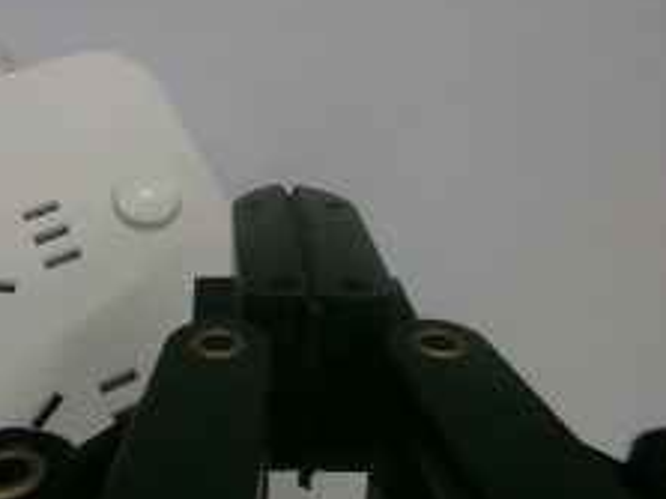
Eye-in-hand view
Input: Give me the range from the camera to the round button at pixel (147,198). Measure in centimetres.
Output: Estimated at 14.3 cm.
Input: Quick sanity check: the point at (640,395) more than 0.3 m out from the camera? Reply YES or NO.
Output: NO
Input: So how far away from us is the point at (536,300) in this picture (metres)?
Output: I'd estimate 0.194 m.
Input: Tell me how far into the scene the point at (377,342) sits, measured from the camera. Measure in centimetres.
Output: Roughly 8.3 cm from the viewpoint.
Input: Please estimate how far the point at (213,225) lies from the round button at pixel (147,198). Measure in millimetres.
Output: Around 16 mm, point to point.
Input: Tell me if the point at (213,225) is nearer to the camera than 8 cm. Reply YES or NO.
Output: NO
